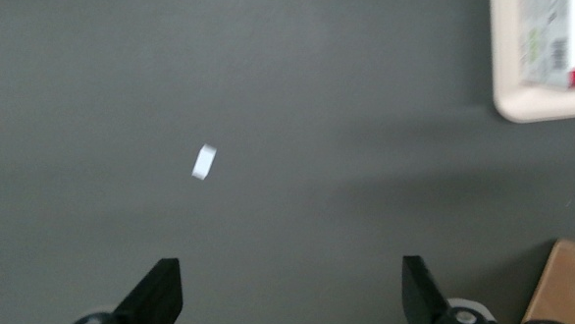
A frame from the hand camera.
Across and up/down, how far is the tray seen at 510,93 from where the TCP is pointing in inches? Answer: right: 9.2, up: 2.2
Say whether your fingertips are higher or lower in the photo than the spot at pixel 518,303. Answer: higher
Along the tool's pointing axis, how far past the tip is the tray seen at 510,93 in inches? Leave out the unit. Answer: 11.0
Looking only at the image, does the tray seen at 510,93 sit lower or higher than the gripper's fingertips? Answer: higher
